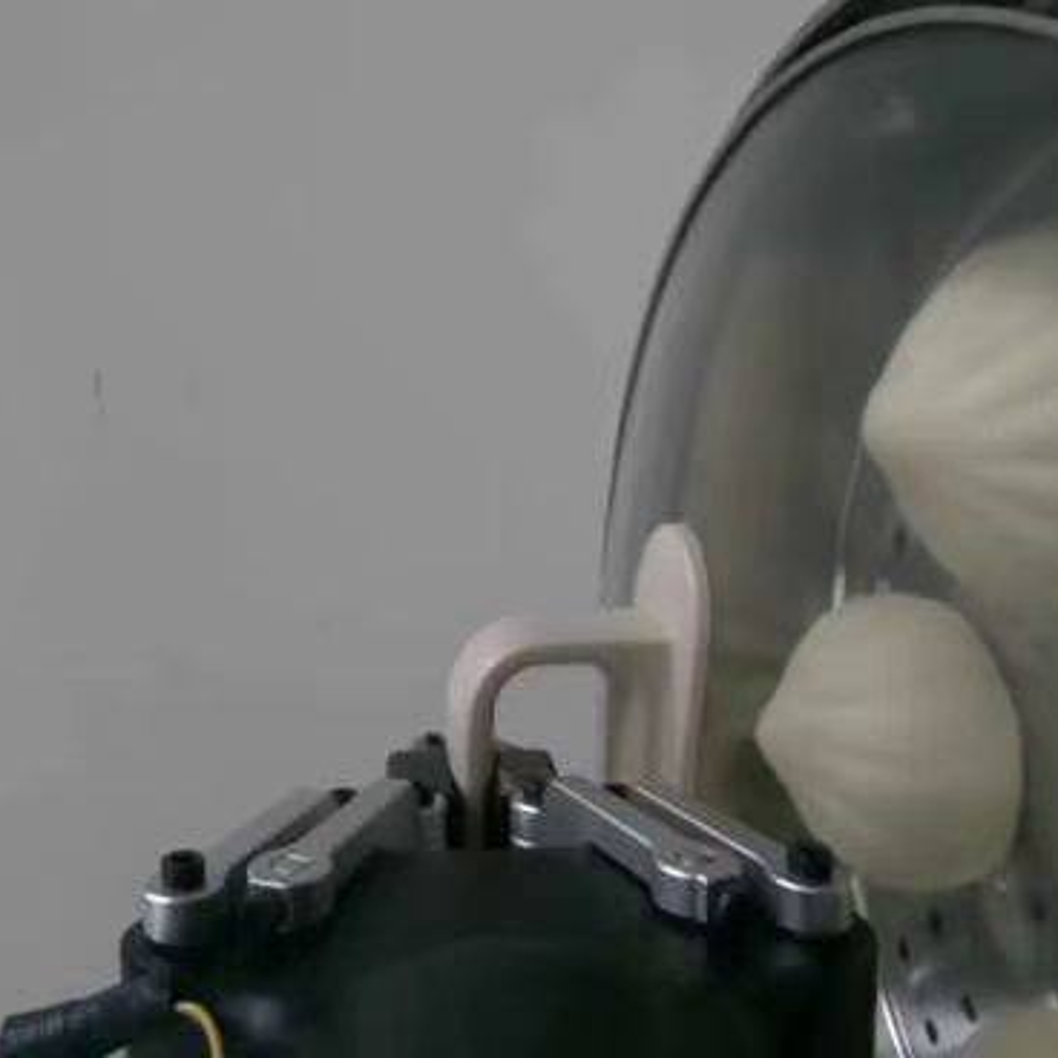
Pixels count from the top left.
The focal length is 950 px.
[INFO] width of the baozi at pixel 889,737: 6cm
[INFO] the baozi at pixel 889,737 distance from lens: 24cm
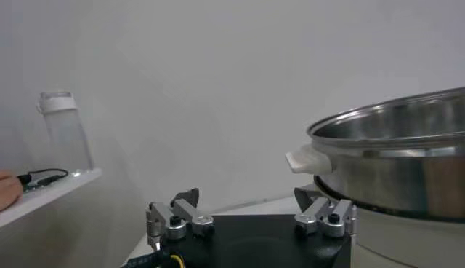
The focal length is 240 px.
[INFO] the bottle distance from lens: 55cm
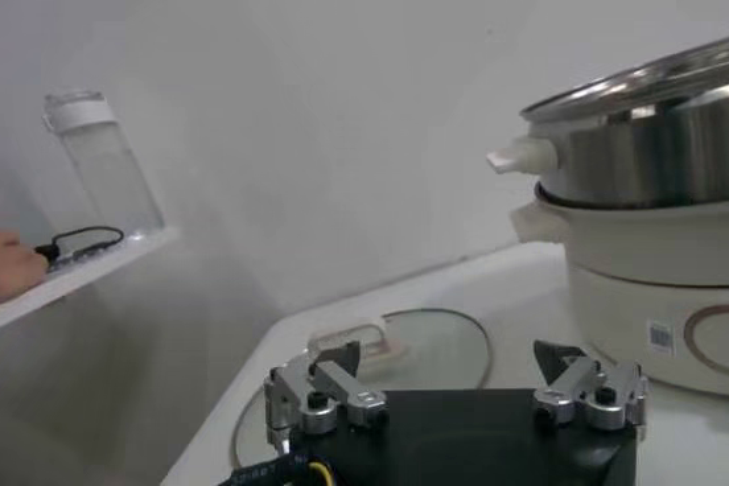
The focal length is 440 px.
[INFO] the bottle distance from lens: 56cm
